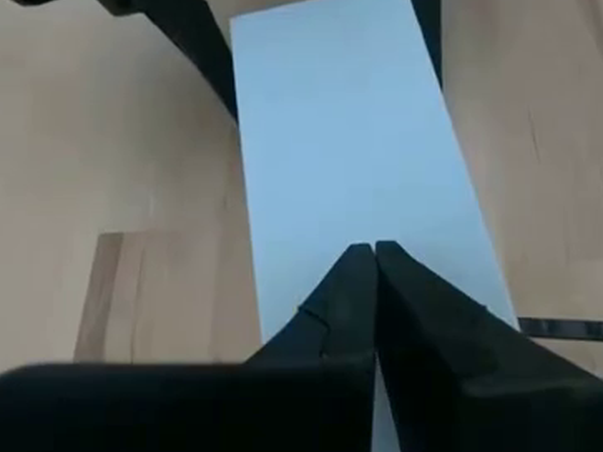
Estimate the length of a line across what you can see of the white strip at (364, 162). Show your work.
True size ≈ 4.4 cm
Edge pixels: (247, 177), (460, 151)
Size in pixels = sqrt((460 - 247)^2 + (177 - 151)^2) = 215 px
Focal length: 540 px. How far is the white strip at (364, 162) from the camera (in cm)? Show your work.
Distance = focal length * true size / size in pixels = 540 * 4.4 / 215 = 11.1 cm
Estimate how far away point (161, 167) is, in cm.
17.1
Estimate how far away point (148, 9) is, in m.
0.137
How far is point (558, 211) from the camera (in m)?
0.144
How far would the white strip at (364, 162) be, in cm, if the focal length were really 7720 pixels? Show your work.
Distance = focal length * true size / size in pixels = 7720 * 4.4 / 215 = 158.0 cm
